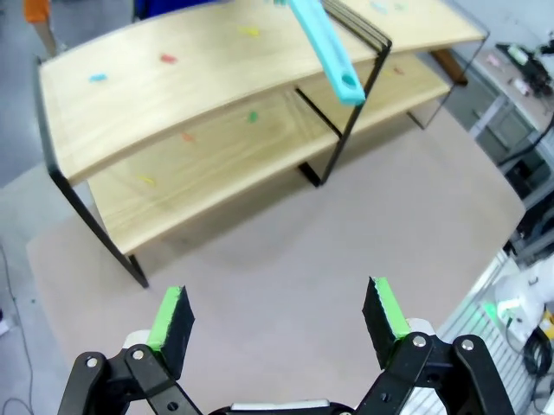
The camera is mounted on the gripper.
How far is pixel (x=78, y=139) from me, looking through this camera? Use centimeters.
24.0 cm
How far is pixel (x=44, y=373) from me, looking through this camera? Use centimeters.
103.1 cm
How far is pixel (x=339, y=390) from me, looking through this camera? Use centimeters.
48.7 cm
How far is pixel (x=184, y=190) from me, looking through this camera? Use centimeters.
43.7 cm
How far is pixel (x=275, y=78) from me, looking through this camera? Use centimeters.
30.8 cm
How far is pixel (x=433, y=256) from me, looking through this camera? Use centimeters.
64.0 cm
